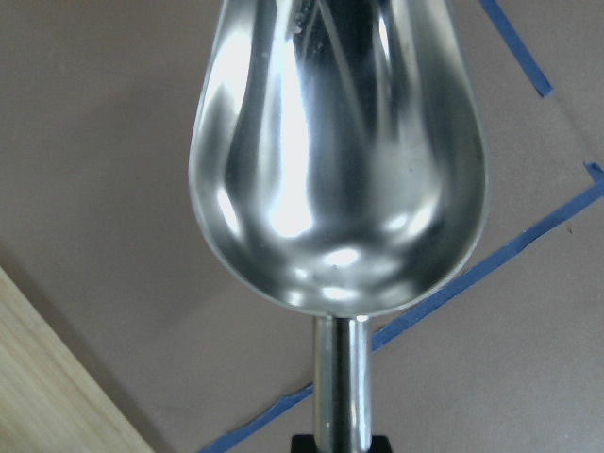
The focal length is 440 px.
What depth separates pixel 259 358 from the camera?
10.98 inches

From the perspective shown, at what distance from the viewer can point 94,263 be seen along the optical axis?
27.3 centimetres

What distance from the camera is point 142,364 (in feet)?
0.90

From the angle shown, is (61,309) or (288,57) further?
(61,309)

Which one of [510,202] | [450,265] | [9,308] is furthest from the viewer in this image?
[510,202]

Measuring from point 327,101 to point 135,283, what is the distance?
0.19 metres

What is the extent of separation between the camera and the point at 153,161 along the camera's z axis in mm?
275

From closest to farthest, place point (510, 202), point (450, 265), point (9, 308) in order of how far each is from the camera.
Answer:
point (450, 265) → point (9, 308) → point (510, 202)

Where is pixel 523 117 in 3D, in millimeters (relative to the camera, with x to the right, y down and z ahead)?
(146, -72, 290)

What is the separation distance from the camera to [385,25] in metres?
0.16

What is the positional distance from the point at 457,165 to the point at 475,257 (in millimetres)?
163

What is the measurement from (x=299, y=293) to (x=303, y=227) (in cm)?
1.9

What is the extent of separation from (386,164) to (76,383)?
234 millimetres

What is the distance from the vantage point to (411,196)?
13.5 cm

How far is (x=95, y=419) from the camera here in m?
0.26

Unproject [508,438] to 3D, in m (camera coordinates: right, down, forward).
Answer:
(0.136, 0.142, 0.289)

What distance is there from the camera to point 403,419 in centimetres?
28.5

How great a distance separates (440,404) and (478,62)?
22.6 centimetres

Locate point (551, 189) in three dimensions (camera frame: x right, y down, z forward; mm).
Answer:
(166, -24, 291)

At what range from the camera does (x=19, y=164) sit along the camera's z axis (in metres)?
0.27

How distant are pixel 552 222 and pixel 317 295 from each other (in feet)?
0.76

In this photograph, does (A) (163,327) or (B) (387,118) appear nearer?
(B) (387,118)
